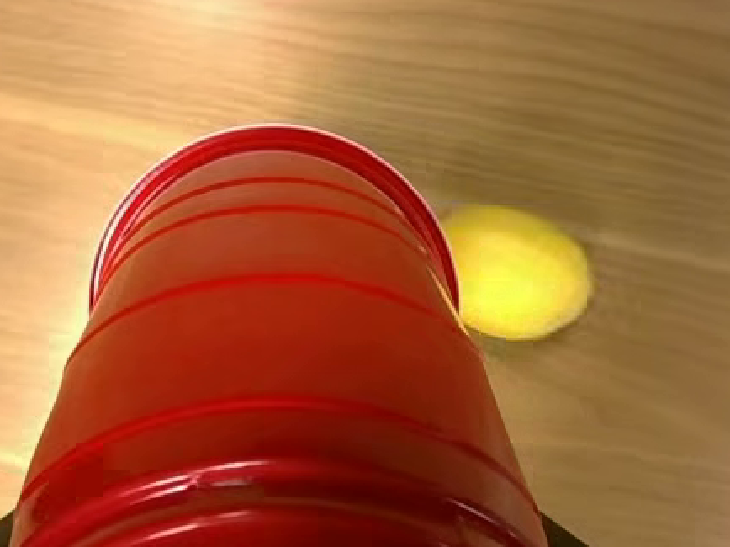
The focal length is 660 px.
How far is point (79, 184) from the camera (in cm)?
29.3
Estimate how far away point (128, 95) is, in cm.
28.5
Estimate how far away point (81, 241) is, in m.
0.297
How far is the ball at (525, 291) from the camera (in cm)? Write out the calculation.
Physical size ≈ 5.4 cm
Opposite edges: (508, 208), (536, 340)
Size in the image = √((536 - 508)² + (340 - 208)²) = 135 px
Distance = focal length × physical size / size in the image = 660 × 5.4 / 135 = 26.4 cm
